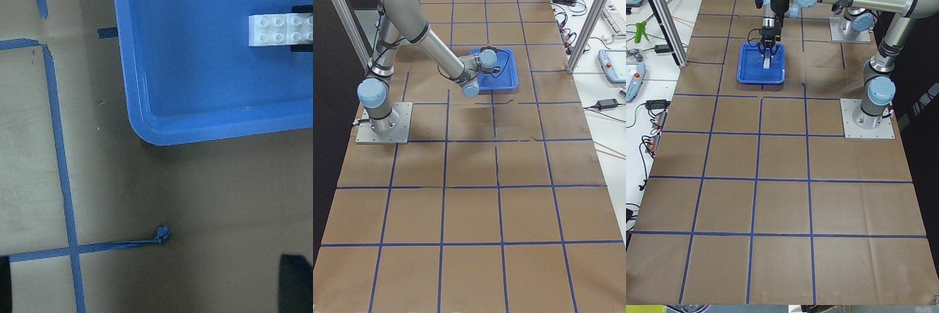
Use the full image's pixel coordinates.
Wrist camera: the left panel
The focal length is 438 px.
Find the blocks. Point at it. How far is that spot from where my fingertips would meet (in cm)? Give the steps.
Where the fingertips would meet: at (147, 260), depth ≈ 16.0 cm
Blocks: at (280, 30), depth ≈ 45.2 cm
Forward = object depth - fingertip depth = 45.2 - 16.0 = 29.2 cm
Right of the fingertips ≈ 16.0 cm
Down from the fingertips ≈ -13.2 cm
Straight-line distance = √(forward² + right² + down²) = √(29.2² + 16.0² + (-13.2)²) = 35.8 cm
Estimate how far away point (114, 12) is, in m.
0.47
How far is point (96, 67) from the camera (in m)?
0.47
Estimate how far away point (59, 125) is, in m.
0.48
